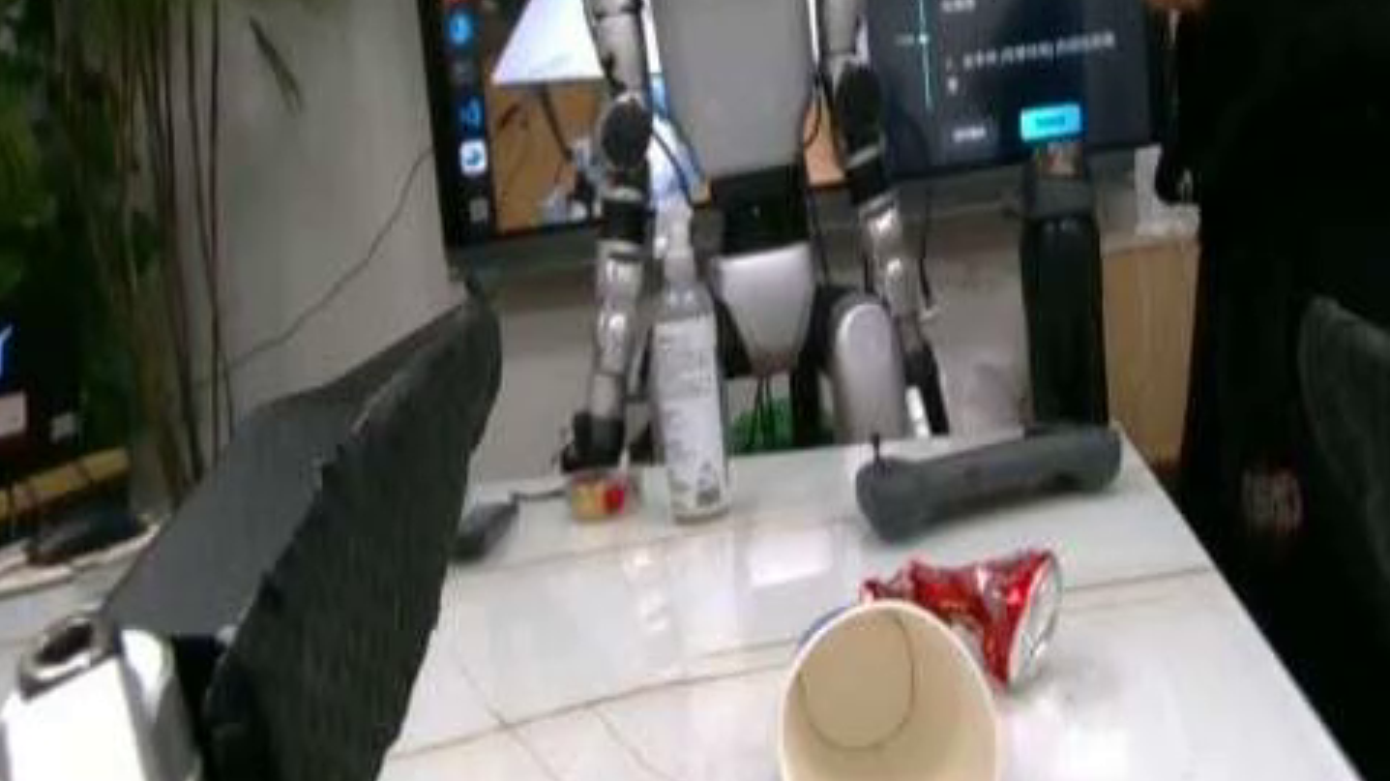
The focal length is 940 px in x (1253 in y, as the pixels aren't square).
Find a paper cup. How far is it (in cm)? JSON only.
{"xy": [889, 753], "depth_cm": 39.1}
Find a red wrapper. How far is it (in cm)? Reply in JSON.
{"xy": [1005, 602], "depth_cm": 48.9}
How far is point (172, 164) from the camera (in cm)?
268.6
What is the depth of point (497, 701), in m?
0.58
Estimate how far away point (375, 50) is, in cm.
272.9
